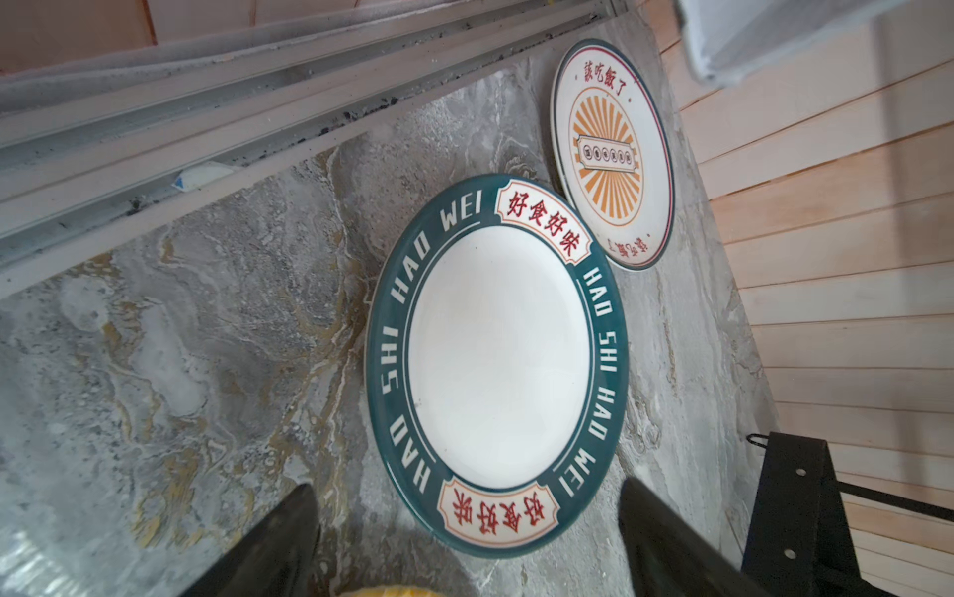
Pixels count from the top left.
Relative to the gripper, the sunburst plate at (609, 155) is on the right.
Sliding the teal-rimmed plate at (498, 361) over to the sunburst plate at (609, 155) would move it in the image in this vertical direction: up.
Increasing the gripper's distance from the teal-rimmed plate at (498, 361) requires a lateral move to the left.
